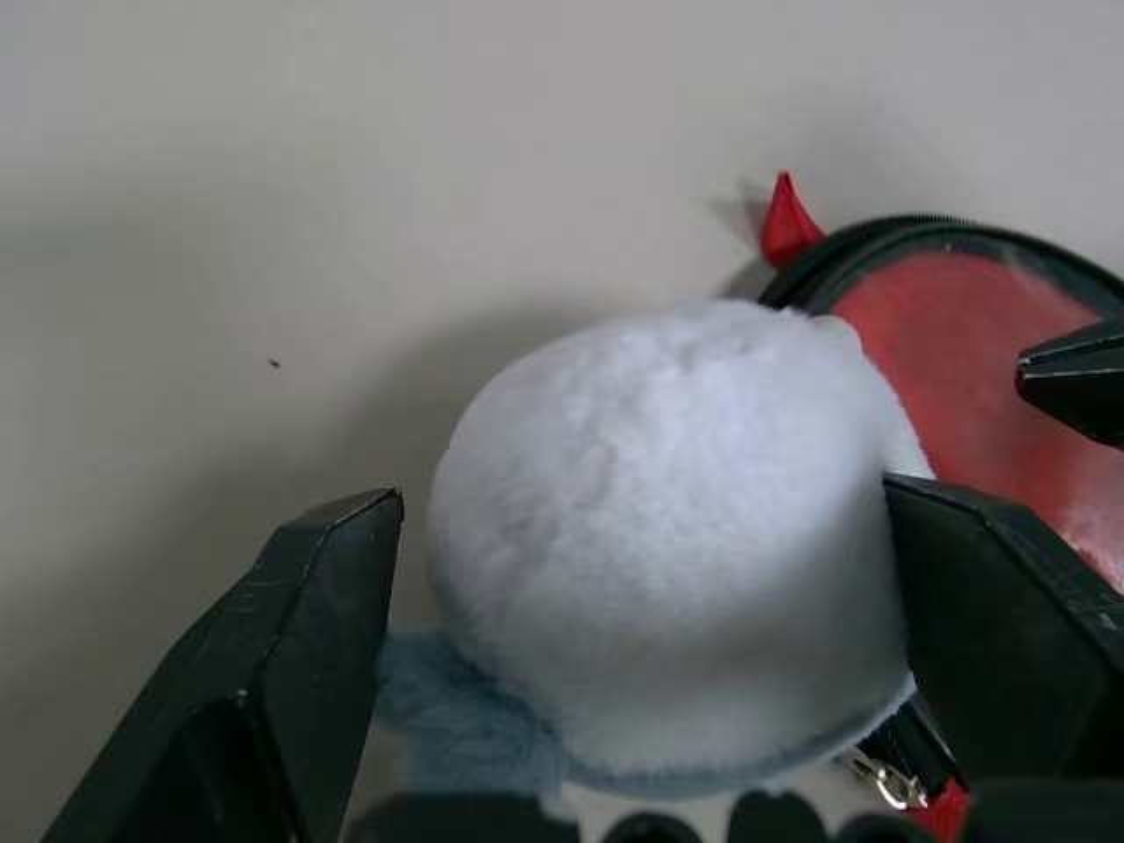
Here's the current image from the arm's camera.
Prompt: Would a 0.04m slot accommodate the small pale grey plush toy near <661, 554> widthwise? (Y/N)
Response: N.

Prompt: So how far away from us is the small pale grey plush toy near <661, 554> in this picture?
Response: 0.077m.

